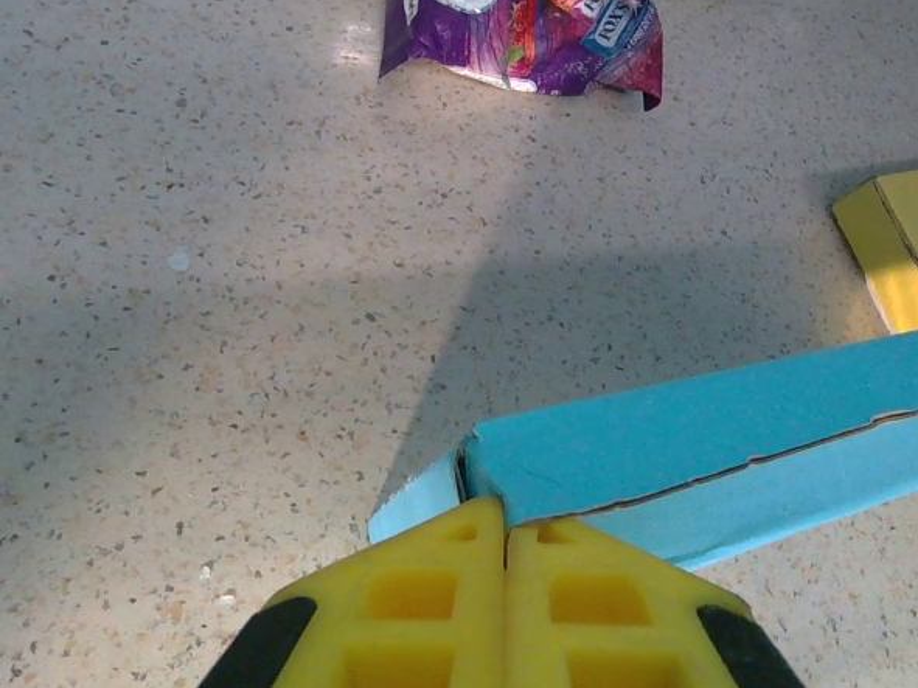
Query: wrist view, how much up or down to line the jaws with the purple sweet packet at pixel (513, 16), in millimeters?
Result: 70 mm up
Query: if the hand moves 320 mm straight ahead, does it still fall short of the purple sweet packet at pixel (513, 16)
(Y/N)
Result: N
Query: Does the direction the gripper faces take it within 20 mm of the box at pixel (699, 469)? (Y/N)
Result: N
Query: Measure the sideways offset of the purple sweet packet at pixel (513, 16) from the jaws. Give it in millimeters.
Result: 2 mm to the right
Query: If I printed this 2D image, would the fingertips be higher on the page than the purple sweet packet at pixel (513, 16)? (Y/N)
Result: N
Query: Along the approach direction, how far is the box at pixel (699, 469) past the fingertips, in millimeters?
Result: 21 mm
